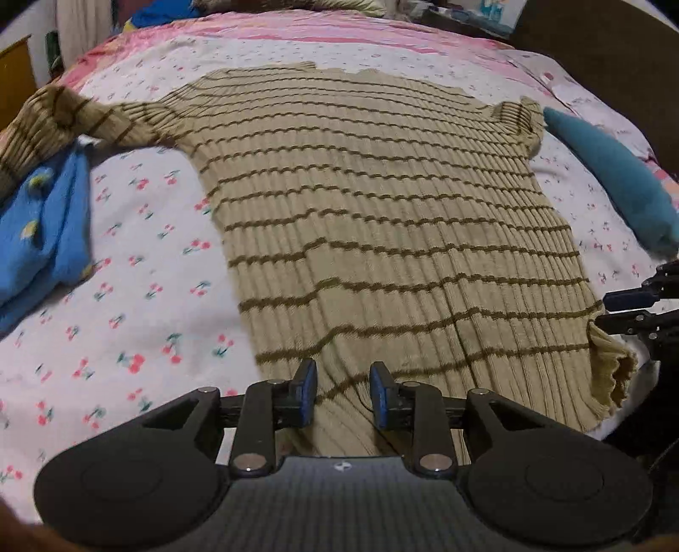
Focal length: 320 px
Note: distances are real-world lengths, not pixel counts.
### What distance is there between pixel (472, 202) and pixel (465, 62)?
About 68.3 cm

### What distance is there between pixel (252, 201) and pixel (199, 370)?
About 11.8 cm

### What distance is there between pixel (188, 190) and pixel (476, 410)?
About 23.9 cm

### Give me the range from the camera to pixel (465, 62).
About 61.2 cm

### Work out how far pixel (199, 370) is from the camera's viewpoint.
About 15.7 cm

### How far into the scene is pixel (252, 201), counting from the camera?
About 20.6 cm

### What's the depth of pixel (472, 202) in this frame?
About 23.8 cm

